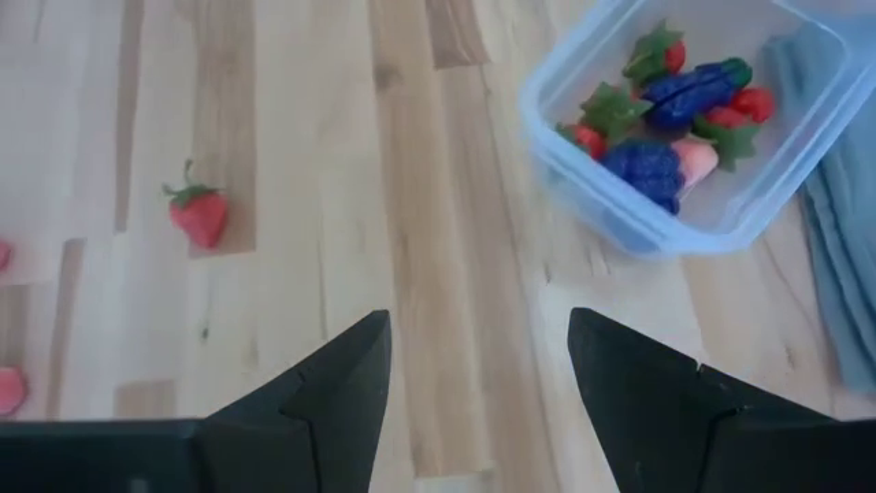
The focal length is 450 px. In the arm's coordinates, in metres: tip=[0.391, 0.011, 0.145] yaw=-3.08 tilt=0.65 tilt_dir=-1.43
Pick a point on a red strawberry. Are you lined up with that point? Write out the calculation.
Red strawberry: at (753, 102)
Going straight down, the gripper lands at: (474, 358)
Error right in the image ≈ 0.174 m
Error up in the image ≈ 0.151 m
Image right, in the arm's axes = (cos(yaw), sin(yaw)) = (cos(-3.08), sin(-3.08)) = (-0.998, -0.062)
Image up, in the arm's axes = (-sin(yaw), cos(yaw)) = (0.062, -0.998)
Move = error right * image right + error up * image up = 0.174 * (-0.998, -0.062) + 0.151 * (0.062, -0.998) = (-0.164, -0.161) m
Target = tip + move = (0.391, 0.011) + (-0.164, -0.161) = (0.227, -0.150) m
Distance to move = sqrt((-0.164)^2 + (-0.161)^2) = 0.230 m
Lined up (within 0.02 m)? 0.230 >= 0.02, so no
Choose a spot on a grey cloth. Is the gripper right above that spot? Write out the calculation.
Grey cloth: at (841, 182)
Going straight down, the gripper lands at: (474, 358)
Error right in the image ≈ 0.219 m
Error up in the image ≈ 0.100 m
Image right, in the arm's axes = (cos(yaw), sin(yaw)) = (cos(-3.08), sin(-3.08)) = (-0.998, -0.062)
Image up, in the arm's axes = (-sin(yaw), cos(yaw)) = (0.062, -0.998)
Move = error right * image right + error up * image up = 0.219 * (-0.998, -0.062) + 0.100 * (0.062, -0.998) = (-0.212, -0.113) m
Target = tip + move = (0.391, 0.011) + (-0.212, -0.113) = (0.179, -0.102) m
Distance to move = sqrt((-0.212)^2 + (-0.113)^2) = 0.240 m
Lined up (within 0.02 m)? 0.240 >= 0.02, so no
